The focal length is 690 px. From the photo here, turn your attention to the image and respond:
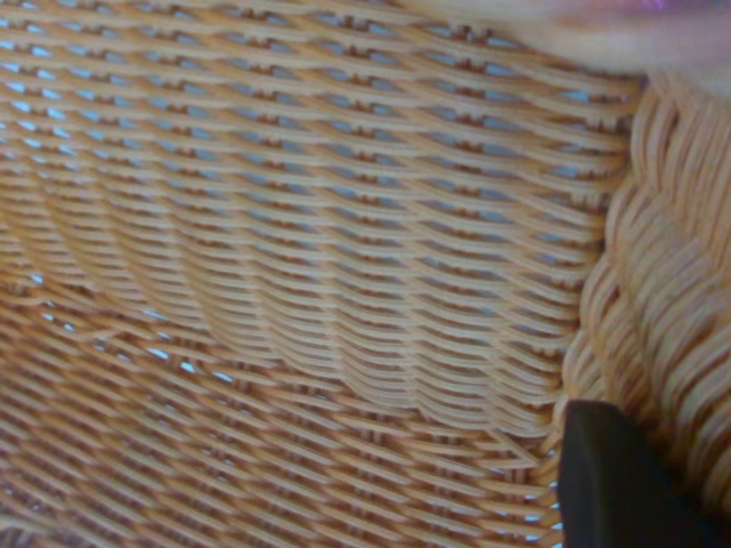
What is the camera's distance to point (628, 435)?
10.9 cm

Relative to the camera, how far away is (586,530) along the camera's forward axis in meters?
0.106

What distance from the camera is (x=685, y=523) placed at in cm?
8.7

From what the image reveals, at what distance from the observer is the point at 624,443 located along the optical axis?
0.348ft

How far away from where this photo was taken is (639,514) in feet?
0.293
